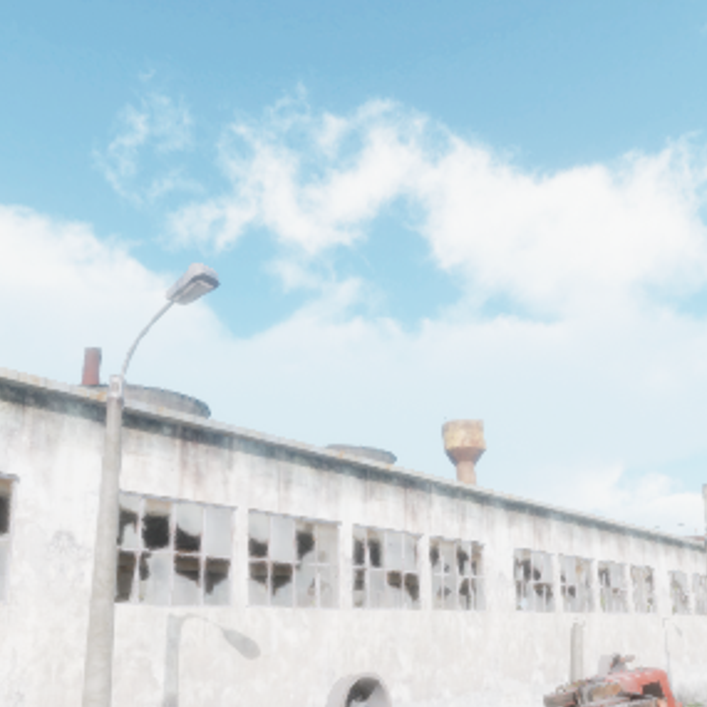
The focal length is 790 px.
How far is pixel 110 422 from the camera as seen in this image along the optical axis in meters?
14.1

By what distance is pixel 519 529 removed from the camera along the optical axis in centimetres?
3207

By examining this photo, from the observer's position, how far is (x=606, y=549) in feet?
125

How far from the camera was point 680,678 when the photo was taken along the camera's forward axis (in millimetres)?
41618

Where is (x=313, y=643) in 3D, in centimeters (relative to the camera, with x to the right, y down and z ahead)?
(-106, 839, 2207)

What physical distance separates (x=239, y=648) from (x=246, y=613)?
0.90 metres

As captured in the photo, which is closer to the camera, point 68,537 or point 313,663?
point 68,537

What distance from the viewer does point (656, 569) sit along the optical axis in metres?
42.4

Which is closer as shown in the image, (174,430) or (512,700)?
(174,430)

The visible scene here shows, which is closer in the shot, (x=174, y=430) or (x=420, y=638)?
(x=174, y=430)

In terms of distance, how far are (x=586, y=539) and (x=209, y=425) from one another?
22.8m

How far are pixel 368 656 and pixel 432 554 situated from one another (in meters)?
26.8

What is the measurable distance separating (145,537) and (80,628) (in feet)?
73.5

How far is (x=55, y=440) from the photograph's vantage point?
18237 millimetres

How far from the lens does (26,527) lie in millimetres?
17193

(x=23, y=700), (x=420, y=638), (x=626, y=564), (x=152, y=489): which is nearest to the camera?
(x=23, y=700)

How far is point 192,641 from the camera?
1925 cm

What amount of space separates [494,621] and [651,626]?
16.1 metres

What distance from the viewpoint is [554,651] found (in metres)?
31.8

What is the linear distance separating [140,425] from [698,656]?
3957 centimetres

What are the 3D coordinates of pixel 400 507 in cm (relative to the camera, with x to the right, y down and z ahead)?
(169, 540, 2653)

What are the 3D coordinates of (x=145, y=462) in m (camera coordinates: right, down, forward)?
(-4.88, 2.81, 19.72)

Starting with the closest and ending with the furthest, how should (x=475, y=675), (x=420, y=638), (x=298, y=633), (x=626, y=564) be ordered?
1. (x=298, y=633)
2. (x=420, y=638)
3. (x=475, y=675)
4. (x=626, y=564)
